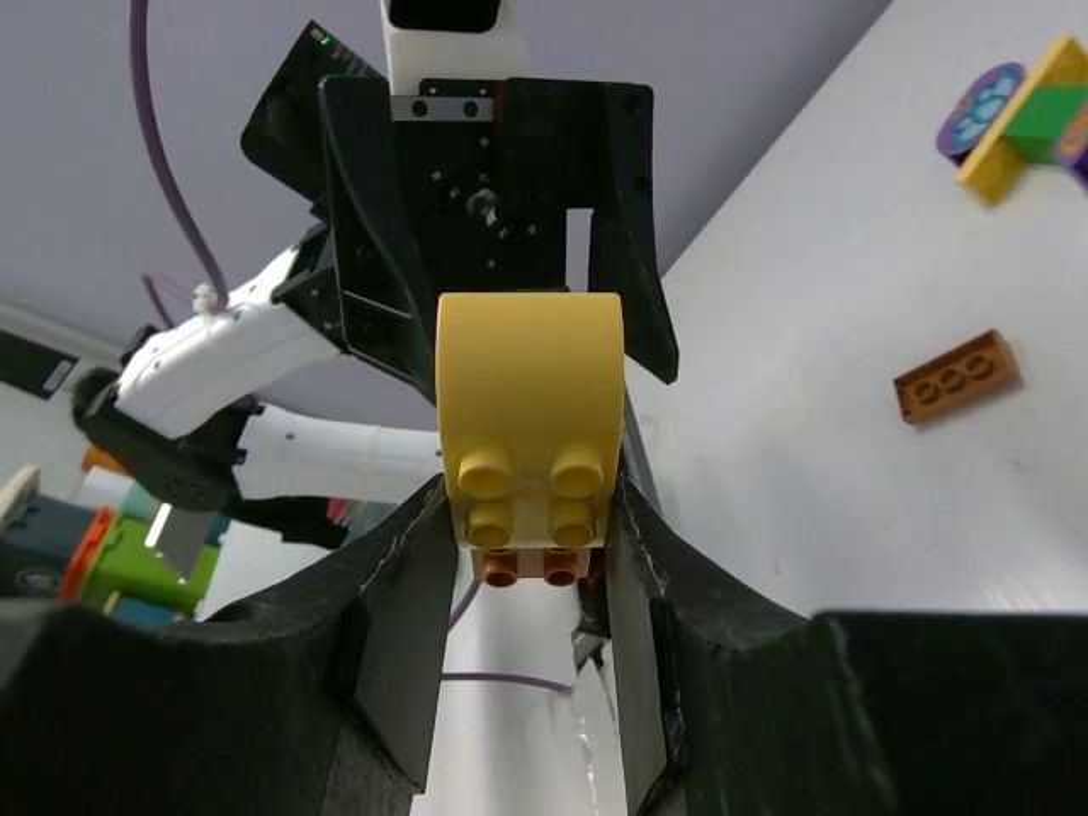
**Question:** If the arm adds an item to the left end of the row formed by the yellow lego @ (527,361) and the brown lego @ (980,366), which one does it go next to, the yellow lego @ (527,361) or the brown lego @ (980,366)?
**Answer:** the yellow lego

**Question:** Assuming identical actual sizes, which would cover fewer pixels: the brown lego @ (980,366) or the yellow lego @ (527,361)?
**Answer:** the brown lego

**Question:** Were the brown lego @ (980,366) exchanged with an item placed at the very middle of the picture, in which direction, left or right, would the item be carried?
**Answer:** right

